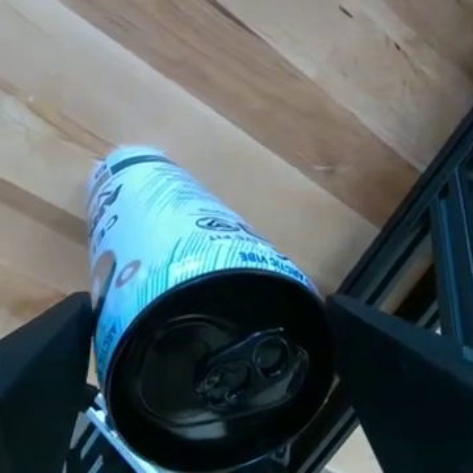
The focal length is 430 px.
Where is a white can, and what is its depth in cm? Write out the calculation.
Position in the image: (191, 309)
Edge pixels: (97, 313), (321, 301)
Size in the image = √((321 - 97)² + (313 - 301)²) = 224 px
Physical size ≈ 5.1 cm
Distance = focal length × physical size / size in the image = 430 × 5.1 / 224 = 9.8 cm
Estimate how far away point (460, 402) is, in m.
0.06
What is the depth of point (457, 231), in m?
0.23
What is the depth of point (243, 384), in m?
0.10
